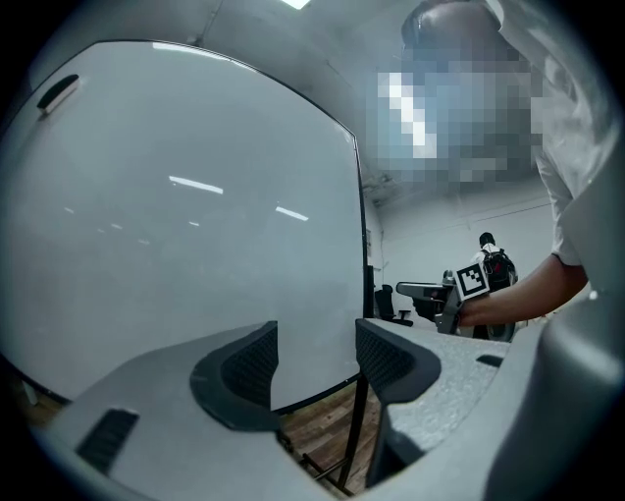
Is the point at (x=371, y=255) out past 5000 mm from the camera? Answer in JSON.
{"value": false}

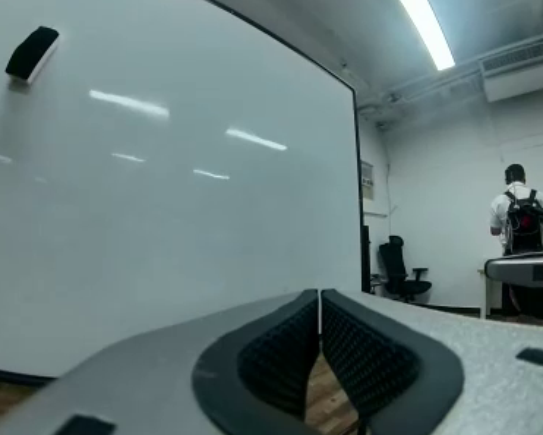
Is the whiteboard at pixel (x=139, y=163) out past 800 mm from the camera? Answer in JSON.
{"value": false}

